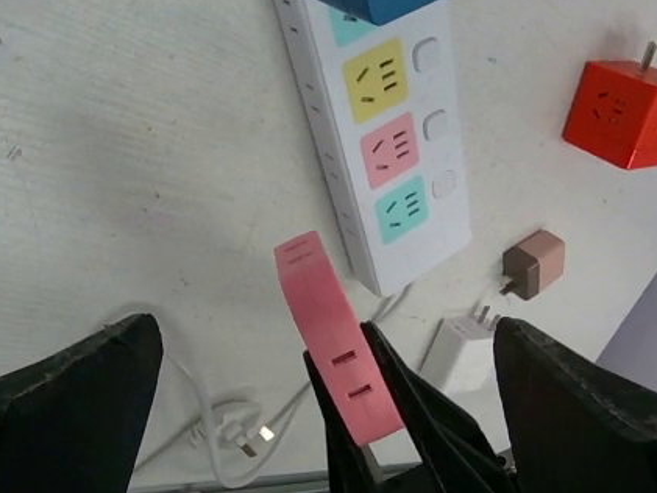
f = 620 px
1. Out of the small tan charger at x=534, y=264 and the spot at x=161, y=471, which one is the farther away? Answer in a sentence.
It's the small tan charger at x=534, y=264.
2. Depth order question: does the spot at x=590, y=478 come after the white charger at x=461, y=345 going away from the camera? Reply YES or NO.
NO
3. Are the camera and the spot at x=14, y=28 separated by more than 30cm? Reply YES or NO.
NO
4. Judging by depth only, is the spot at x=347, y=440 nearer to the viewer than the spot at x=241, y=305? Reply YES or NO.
YES
